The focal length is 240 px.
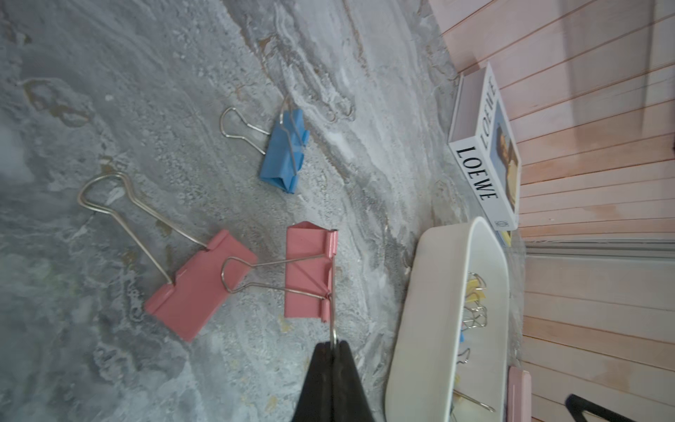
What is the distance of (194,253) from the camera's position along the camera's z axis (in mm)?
133

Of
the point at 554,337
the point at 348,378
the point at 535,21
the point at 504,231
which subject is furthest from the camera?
the point at 554,337

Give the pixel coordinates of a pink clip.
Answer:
[308,270]

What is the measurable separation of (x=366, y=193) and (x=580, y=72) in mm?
465

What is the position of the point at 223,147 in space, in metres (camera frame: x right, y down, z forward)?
(-0.067, -0.039, 0.147)

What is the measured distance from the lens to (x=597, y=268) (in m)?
0.648

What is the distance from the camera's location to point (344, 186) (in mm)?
215

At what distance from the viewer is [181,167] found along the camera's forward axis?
0.131 m

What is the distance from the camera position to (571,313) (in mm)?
640

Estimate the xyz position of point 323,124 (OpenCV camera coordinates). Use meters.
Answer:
(-0.007, -0.074, 0.204)

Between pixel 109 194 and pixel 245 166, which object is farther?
pixel 245 166

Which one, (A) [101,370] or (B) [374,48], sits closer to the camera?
(A) [101,370]

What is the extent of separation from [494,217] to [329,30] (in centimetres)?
45.5

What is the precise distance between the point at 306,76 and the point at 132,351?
0.201m

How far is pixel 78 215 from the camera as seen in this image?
104 millimetres

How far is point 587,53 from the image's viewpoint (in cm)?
37.7

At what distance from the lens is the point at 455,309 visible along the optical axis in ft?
0.705

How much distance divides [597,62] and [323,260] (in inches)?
22.28
